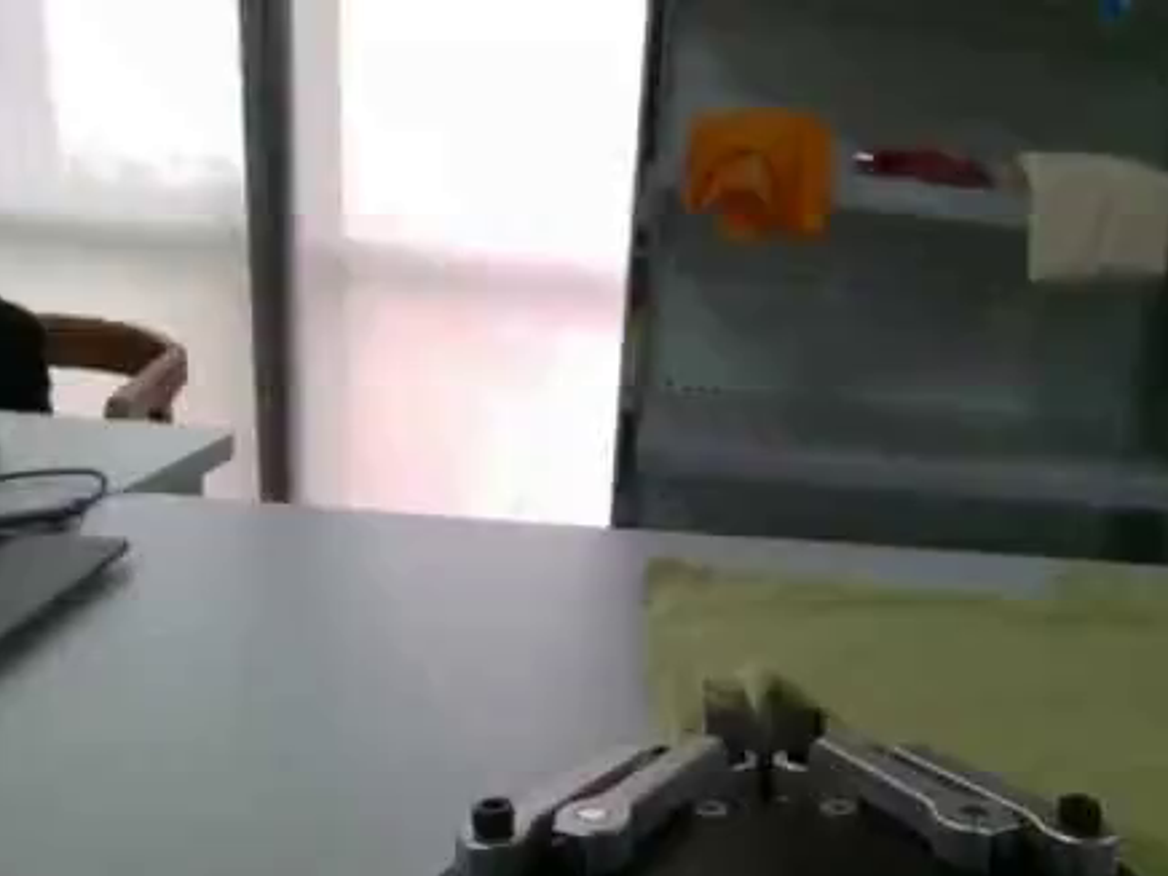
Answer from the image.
Prompt: From this photo, how wide is the cloth at 759,162? Report lengths in cm. Reply in plain English.
Response: Best guess: 17.9 cm.

Prompt: what depth is the cloth at 759,162 at
Report lengths in cm. Reply in plain English.
Response: It's roughly 107.1 cm from the lens.

